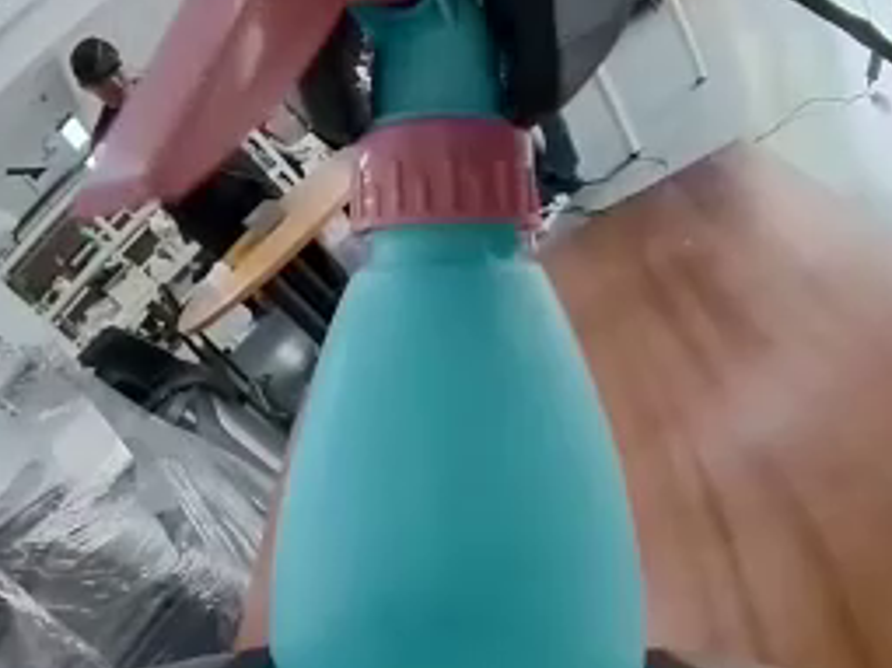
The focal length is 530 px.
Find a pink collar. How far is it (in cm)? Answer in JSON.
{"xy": [449, 176], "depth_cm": 6.5}
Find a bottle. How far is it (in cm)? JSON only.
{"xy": [449, 638], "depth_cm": 6.3}
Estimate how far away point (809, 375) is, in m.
0.28
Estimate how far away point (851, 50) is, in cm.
171.4
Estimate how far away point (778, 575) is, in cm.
22.3
